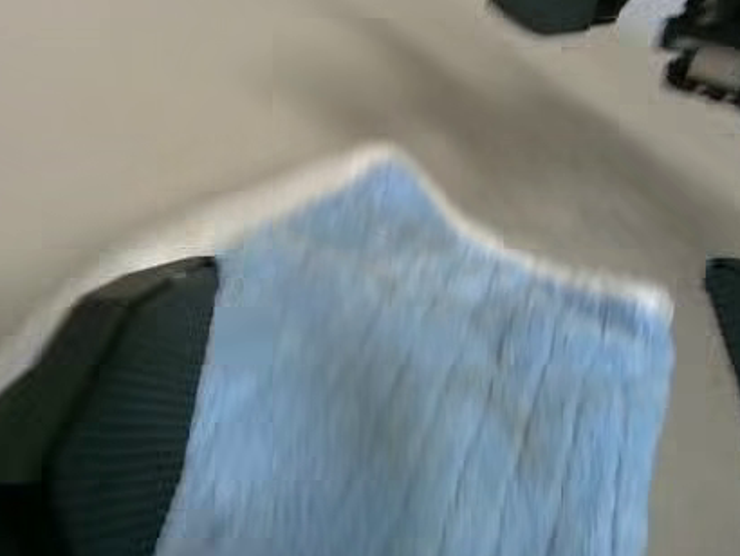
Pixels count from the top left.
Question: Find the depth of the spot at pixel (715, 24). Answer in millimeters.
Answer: 215 millimeters

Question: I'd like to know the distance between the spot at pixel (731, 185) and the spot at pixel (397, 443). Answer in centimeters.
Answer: 39.6 centimeters

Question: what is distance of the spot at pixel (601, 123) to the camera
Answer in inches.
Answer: 16.3 inches

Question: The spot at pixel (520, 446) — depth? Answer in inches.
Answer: 6.5 inches

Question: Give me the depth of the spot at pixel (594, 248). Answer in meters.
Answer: 0.306 meters

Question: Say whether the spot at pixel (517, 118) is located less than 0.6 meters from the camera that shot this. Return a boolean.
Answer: true

